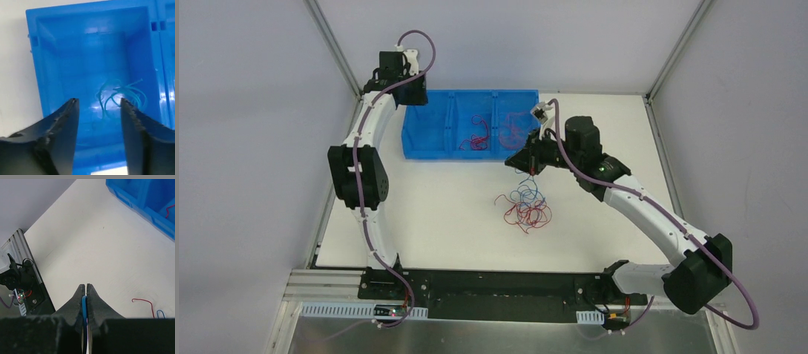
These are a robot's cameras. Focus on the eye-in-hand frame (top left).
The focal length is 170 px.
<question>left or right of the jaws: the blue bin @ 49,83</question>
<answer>I'd say left.</answer>
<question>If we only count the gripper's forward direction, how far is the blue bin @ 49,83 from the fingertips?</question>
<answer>About 0.056 m along the axis.</answer>
